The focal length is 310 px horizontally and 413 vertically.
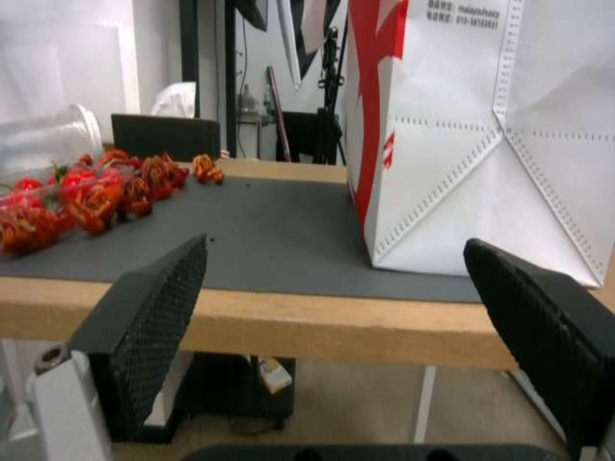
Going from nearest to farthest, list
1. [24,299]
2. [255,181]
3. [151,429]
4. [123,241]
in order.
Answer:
1. [24,299]
2. [123,241]
3. [255,181]
4. [151,429]

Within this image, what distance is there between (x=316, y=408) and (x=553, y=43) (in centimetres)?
119.4

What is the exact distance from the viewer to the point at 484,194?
0.259m

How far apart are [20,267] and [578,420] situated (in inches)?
14.10

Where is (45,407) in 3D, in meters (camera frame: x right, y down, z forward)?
(-0.053, 0.027, 0.062)

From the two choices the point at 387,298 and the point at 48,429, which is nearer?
the point at 48,429

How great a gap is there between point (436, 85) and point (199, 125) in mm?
632

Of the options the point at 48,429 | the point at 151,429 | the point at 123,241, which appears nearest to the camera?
the point at 48,429

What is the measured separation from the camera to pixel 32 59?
0.819m

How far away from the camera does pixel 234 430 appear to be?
112.8 cm

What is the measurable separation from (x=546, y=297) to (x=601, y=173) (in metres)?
0.240

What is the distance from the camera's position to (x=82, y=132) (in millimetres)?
537

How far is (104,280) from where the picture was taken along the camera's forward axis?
245mm

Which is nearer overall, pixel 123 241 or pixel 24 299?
pixel 24 299

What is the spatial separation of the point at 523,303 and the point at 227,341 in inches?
6.98

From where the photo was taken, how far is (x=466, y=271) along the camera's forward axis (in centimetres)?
27.1

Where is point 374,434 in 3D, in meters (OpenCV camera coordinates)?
(0.247, 0.570, 1.142)

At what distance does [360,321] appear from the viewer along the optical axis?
21.2 cm

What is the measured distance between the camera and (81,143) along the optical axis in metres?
0.538

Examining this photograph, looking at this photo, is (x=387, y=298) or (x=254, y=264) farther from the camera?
(x=254, y=264)

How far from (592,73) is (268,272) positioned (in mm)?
279

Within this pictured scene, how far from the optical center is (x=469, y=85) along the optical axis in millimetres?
244

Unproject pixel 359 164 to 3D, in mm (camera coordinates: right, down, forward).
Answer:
(56, -53, 334)
